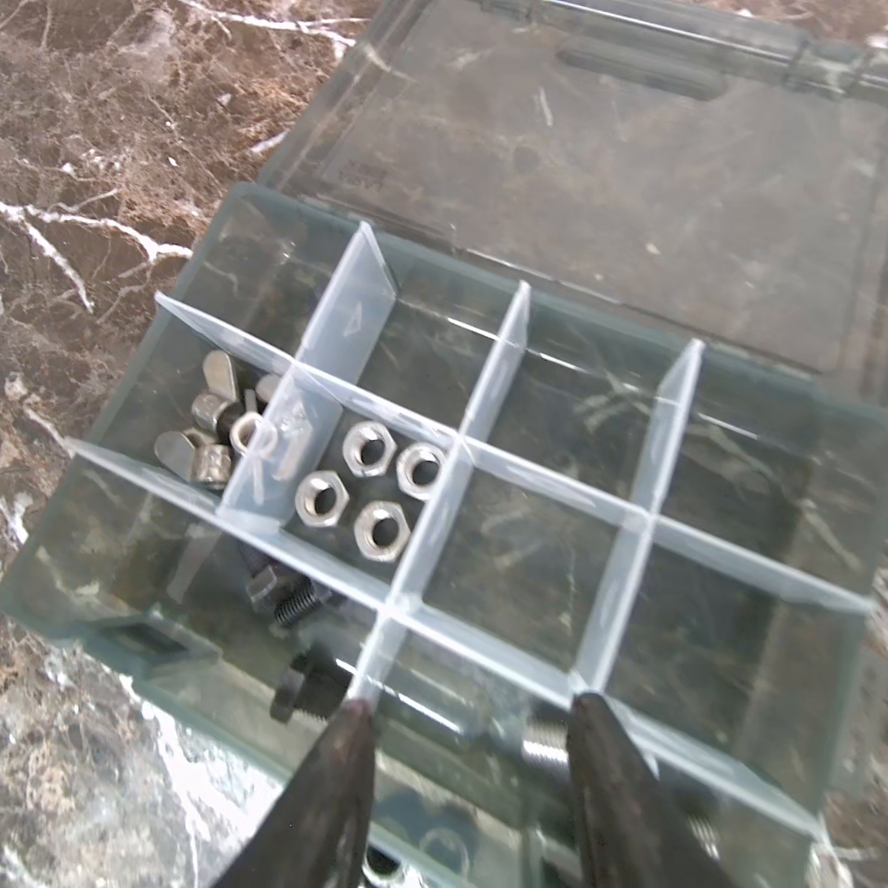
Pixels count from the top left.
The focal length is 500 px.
Question: Suppose someone nudged the nut at (x=366, y=448) farther from the gripper. In the camera's view, would it shift right or left?
Answer: left

Question: From the camera's view, which side of the gripper, left or right, is opposite the side the nut at (x=366, y=448) is on?
Answer: right

